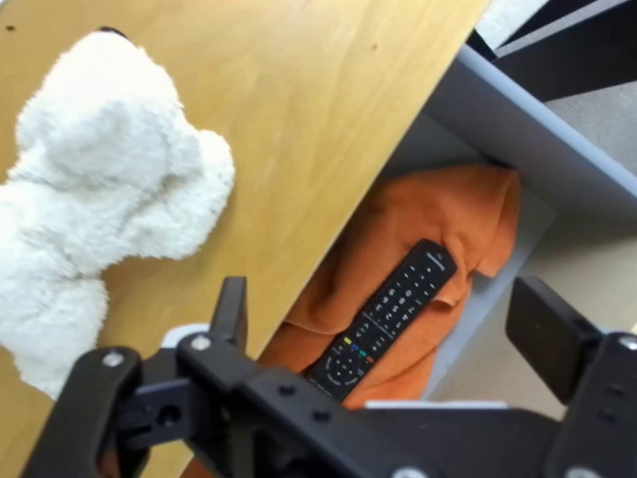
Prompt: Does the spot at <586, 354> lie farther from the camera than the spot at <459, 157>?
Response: No.

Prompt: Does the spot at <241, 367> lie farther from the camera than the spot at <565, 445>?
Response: Yes.

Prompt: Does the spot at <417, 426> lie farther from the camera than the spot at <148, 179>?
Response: No.

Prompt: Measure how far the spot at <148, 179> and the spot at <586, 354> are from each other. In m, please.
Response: 0.198 metres.

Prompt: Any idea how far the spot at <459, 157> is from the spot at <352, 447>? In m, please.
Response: 0.504 metres.

